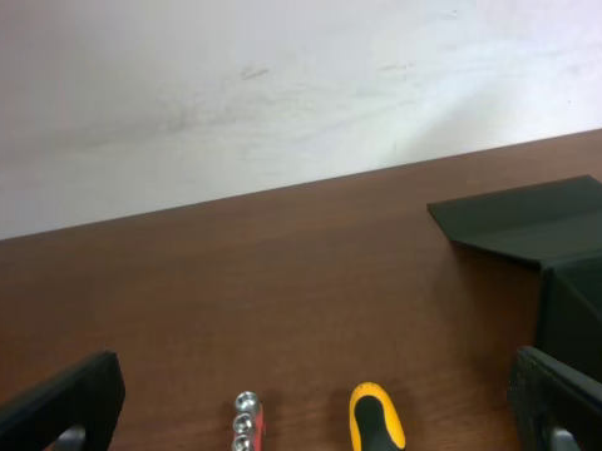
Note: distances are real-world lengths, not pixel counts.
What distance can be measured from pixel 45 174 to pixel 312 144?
393mm

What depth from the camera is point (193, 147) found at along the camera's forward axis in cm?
59.9

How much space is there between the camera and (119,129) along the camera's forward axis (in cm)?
58.2

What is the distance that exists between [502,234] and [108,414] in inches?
16.11

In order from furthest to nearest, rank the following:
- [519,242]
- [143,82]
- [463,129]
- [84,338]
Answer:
[463,129]
[143,82]
[84,338]
[519,242]

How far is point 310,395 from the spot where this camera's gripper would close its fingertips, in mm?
217

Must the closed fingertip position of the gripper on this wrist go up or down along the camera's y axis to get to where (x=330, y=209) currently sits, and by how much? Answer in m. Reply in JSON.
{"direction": "up", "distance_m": 0.055}

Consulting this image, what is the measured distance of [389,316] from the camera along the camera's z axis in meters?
0.35

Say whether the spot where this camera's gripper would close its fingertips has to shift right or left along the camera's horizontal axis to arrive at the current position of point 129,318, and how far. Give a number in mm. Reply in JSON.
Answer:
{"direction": "left", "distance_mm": 174}

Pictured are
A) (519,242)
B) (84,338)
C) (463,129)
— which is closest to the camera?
(519,242)

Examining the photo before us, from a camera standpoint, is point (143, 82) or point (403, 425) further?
point (143, 82)

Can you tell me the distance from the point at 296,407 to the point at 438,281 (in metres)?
0.18

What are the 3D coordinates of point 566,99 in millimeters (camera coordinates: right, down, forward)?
(397, -189, 588)

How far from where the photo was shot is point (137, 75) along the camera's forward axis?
1.807ft

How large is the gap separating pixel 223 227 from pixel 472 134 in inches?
15.54

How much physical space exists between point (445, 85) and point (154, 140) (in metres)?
0.42

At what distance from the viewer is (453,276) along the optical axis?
377 millimetres

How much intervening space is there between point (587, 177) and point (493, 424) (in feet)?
1.27

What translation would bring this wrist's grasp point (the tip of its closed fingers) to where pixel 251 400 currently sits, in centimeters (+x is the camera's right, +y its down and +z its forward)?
(-3.6, 8.3, 17.8)

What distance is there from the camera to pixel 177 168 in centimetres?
61.2

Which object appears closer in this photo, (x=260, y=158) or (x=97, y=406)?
(x=97, y=406)

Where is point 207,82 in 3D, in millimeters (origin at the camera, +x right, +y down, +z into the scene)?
(-126, -195, 558)

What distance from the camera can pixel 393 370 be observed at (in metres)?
0.30

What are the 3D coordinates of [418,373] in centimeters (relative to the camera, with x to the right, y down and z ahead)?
(8.5, 10.8, 29.1)

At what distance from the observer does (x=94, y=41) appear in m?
0.53

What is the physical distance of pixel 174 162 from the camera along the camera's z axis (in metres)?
0.61

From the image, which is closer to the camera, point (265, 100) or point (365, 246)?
point (365, 246)
